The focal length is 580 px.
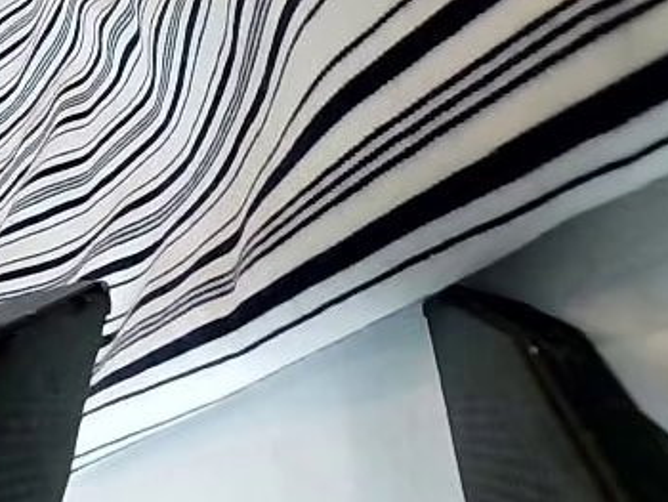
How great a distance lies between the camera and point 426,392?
0.098m

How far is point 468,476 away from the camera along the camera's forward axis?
0.252 ft

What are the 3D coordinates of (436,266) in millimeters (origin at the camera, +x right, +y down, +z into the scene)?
(15, 2, 85)

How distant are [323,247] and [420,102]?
0.084ft

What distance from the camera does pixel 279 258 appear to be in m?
0.097

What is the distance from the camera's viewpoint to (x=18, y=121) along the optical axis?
25.5cm

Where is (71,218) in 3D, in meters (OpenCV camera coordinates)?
(-0.091, -0.011, 0.194)

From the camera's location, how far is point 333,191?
90mm

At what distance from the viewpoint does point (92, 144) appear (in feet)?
0.647

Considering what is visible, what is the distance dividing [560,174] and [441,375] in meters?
0.031

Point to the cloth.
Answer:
(300, 109)

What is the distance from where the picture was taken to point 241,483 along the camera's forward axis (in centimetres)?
12.3

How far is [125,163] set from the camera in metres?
0.178

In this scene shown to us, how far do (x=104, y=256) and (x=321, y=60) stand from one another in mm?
103

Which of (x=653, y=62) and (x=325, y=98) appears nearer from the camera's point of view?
(x=653, y=62)

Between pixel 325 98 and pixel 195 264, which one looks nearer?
pixel 325 98

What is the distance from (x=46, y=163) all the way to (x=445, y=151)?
0.631 ft
